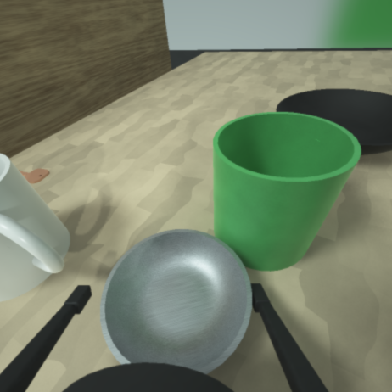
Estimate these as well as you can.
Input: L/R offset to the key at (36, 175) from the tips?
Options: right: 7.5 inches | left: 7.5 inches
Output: left: 7.5 inches
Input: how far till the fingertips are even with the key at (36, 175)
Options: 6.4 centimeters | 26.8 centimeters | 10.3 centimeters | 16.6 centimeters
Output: 16.6 centimeters
